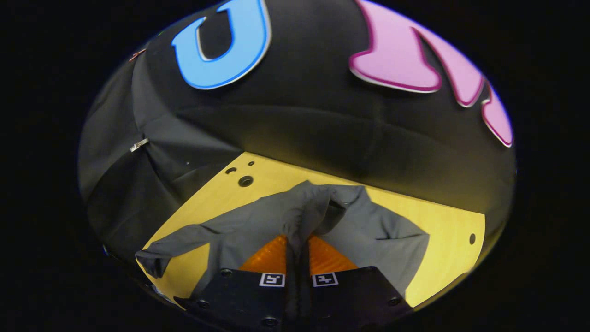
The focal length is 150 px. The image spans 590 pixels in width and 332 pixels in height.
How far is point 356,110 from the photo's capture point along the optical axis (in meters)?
0.21

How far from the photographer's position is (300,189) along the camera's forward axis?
394mm

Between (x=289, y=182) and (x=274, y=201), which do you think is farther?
(x=289, y=182)

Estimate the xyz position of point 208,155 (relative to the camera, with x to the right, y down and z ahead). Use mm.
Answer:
(-403, -77, 594)

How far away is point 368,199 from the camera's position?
35.9 centimetres

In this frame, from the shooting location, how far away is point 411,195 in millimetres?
343

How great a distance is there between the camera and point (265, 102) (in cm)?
26.7

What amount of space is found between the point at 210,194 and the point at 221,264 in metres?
0.28

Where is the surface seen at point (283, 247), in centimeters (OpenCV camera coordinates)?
(-1.1, 7.7, 11.3)

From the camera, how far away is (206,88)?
0.24 metres

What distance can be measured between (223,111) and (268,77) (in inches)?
7.57

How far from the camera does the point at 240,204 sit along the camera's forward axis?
39.9cm

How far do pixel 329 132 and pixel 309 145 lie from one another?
78mm

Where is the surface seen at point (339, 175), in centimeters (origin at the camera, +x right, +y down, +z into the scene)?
(13.0, 2.0, 43.1)

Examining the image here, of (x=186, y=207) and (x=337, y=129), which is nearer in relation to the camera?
(x=337, y=129)

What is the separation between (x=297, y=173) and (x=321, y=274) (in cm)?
41.8

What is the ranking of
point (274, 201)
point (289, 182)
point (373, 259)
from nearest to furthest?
point (373, 259) → point (274, 201) → point (289, 182)

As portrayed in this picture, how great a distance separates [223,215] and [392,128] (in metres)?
0.45

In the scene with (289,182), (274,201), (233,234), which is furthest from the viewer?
(289,182)

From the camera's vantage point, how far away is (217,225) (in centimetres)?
32.5

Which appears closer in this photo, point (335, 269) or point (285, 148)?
point (335, 269)

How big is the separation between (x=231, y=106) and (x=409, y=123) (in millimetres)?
376

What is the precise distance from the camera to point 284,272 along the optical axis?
0.242 ft
